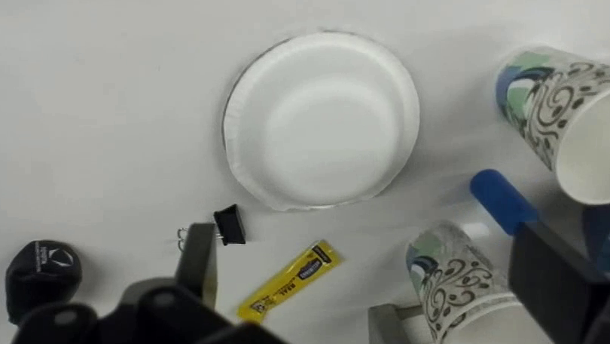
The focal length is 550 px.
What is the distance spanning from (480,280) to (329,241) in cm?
13.3

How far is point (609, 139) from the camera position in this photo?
1.184 feet

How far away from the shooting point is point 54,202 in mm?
422

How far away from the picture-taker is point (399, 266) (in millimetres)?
536

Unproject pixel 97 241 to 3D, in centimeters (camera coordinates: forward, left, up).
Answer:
(44.9, 17.3, -5.8)

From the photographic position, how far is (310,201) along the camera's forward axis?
16.50 inches

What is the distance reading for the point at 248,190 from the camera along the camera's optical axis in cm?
45.4

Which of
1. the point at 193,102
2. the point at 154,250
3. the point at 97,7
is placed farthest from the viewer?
the point at 154,250

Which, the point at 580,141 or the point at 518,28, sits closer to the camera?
the point at 580,141

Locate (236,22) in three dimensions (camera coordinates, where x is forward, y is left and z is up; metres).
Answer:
(0.379, 0.047, 0.103)

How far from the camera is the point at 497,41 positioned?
42.9cm

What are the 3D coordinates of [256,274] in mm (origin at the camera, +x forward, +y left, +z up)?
(504, 45, -94)

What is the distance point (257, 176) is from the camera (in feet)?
1.375

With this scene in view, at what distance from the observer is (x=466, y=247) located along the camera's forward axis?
47.3 centimetres

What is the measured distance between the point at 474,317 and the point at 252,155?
0.199 metres

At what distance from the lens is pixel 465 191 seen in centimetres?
50.1

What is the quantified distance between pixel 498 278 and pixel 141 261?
28.9 cm

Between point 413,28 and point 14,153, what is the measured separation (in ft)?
1.008

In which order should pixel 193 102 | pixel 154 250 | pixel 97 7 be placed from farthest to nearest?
pixel 154 250 > pixel 193 102 > pixel 97 7

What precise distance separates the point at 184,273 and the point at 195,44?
28.3cm

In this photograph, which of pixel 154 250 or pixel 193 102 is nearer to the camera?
pixel 193 102

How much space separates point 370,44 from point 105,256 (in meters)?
0.277
